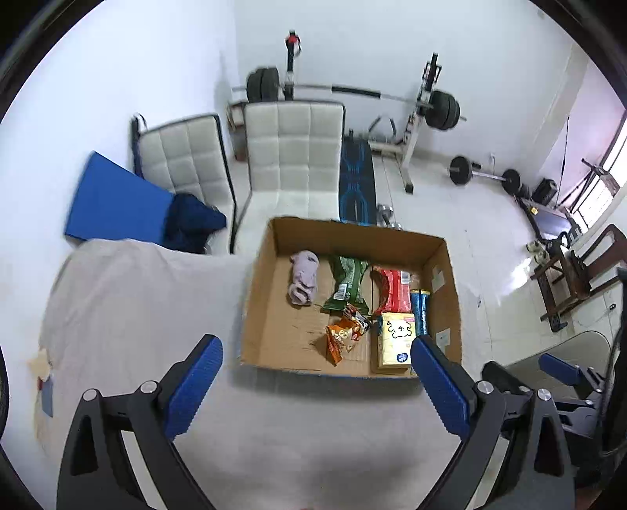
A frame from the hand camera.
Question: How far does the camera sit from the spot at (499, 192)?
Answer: Approximately 6.7 feet.

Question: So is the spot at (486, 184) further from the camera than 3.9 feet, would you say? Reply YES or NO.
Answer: YES.

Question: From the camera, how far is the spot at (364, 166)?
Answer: Approximately 5.5 feet.

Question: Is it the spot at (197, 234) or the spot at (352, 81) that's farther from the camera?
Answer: The spot at (352, 81).

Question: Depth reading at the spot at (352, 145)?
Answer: Approximately 5.9 feet.

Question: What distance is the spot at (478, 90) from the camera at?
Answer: Approximately 4.4 feet.

